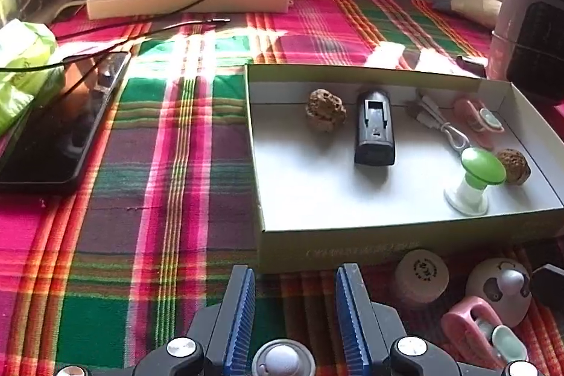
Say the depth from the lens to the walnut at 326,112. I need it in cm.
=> 24.1
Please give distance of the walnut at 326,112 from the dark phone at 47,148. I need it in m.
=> 0.194
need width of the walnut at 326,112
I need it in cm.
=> 2.8
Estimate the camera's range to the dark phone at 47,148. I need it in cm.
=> 21.5
